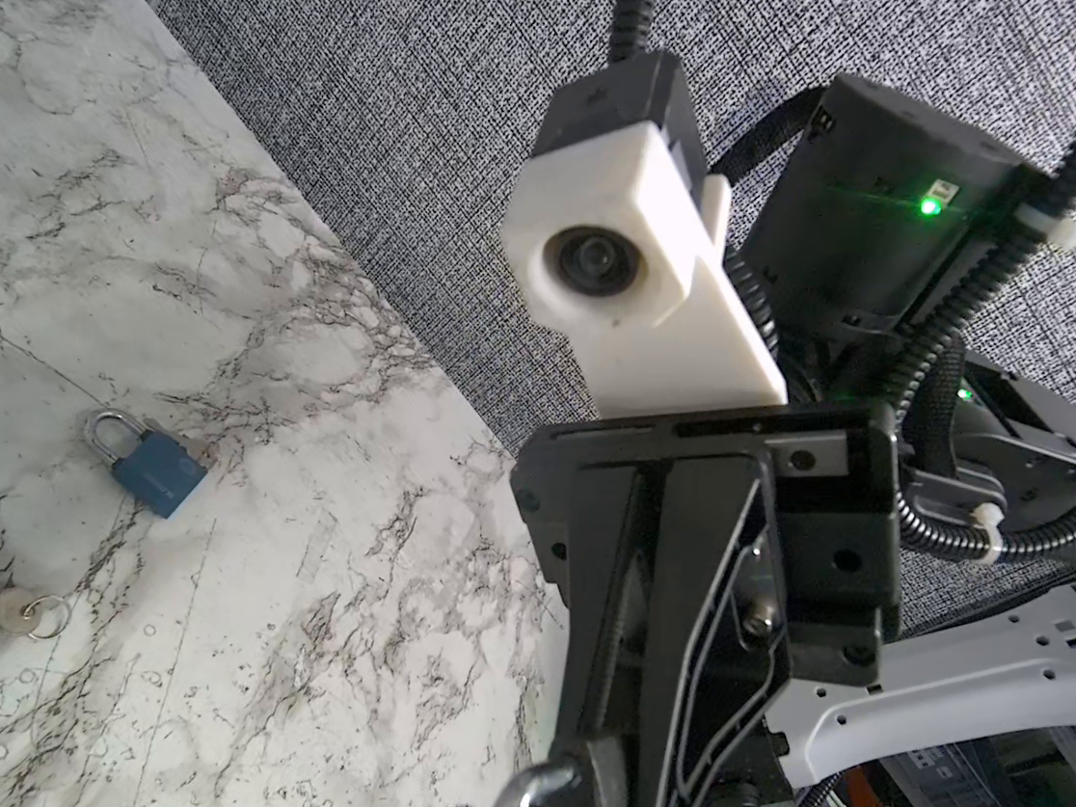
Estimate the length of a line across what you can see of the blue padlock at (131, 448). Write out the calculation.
Real size: about 6.6 cm
Edges: (92, 415), (187, 495)
Apparent size = sqrt((187 - 92)^2 + (495 - 415)^2) = 124 px
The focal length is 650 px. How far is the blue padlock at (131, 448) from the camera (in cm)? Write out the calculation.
Distance from the camera = focal length * real size / apparent size = 650 * 6.6 / 124 = 34.6 cm
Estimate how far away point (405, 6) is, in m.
0.593
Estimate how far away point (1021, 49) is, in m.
0.490
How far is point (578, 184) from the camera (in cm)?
12.2
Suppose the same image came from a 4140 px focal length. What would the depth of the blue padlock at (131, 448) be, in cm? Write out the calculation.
Distance from the camera = focal length * real size / apparent size = 4140 * 6.6 / 124 = 220.4 cm
